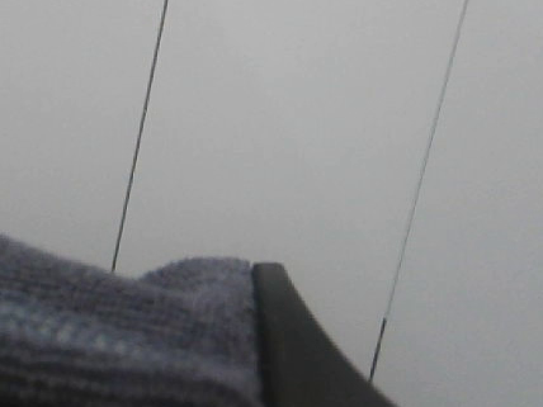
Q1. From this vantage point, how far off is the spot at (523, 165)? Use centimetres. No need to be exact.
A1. 79 cm from the camera.

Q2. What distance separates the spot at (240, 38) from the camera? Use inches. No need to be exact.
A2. Around 31 in.

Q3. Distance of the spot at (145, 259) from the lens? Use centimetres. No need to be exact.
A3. The spot at (145, 259) sits about 88 cm away.

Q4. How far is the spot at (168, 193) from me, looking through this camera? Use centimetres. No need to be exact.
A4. I'd say 85 cm.

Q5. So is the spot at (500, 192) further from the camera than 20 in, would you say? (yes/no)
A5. yes

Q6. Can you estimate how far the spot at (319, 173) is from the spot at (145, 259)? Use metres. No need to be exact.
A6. ~0.27 m

